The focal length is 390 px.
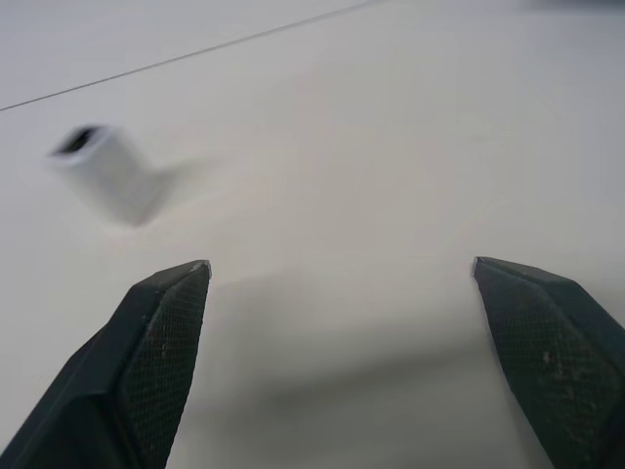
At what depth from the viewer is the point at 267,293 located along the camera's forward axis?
0.106 meters

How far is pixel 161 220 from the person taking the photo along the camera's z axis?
0.466 ft

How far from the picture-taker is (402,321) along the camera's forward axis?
99 mm

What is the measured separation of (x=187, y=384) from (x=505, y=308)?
7.0cm

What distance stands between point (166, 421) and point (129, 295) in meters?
0.024

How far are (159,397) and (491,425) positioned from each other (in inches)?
2.68

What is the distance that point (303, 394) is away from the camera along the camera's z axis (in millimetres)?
89

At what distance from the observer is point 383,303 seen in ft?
0.338

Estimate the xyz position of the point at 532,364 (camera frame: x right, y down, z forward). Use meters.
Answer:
(0.042, 0.025, 0.073)

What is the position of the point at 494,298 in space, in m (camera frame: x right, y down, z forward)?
(0.042, 0.014, 0.087)

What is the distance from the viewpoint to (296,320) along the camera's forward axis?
0.330ft

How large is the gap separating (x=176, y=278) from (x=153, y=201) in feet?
0.256

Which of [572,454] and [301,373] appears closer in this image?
[572,454]

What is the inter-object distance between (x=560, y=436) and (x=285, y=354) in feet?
0.190

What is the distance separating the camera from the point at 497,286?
0.087 metres

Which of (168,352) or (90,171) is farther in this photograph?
(90,171)

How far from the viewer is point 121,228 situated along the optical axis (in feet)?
0.471

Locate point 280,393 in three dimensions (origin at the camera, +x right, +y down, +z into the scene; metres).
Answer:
(-0.007, 0.037, 0.090)

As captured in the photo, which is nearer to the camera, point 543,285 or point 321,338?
point 543,285

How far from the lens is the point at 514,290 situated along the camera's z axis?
8.0 centimetres

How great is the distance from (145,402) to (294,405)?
0.118ft
